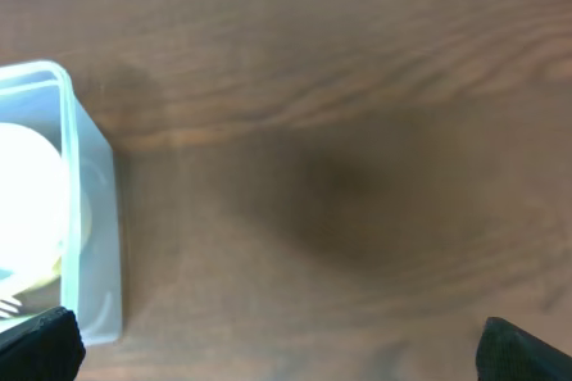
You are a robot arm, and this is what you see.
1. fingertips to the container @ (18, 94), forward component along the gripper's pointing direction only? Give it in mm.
205 millimeters
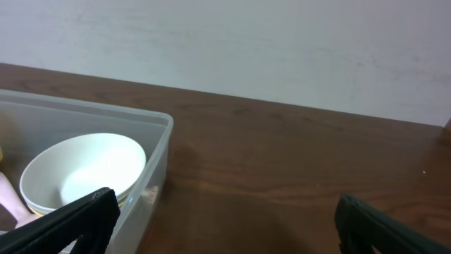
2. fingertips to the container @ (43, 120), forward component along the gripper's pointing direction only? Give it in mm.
209 millimeters
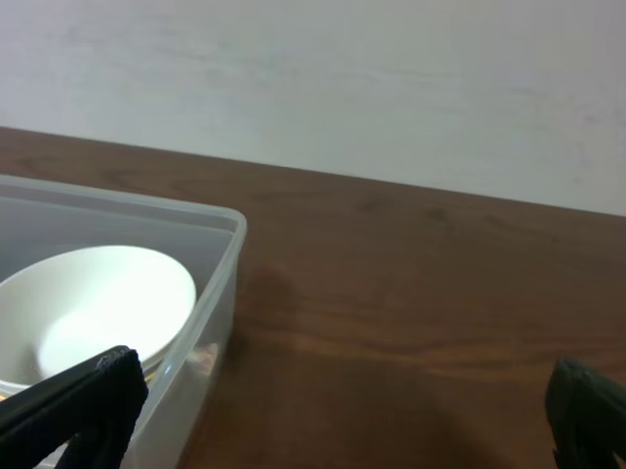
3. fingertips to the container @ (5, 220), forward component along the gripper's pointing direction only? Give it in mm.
209 millimeters
